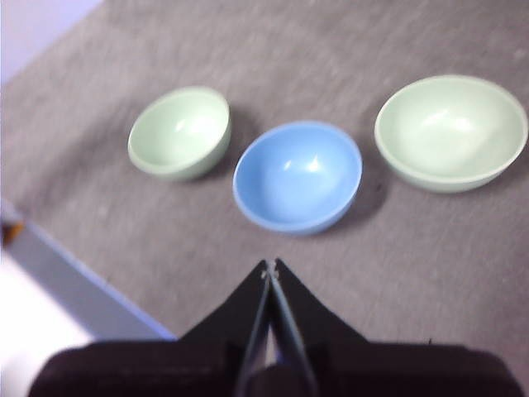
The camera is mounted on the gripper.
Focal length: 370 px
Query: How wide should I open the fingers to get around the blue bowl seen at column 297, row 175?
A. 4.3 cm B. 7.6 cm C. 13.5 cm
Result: C. 13.5 cm
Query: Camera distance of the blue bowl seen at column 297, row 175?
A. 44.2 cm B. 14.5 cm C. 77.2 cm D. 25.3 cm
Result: A. 44.2 cm
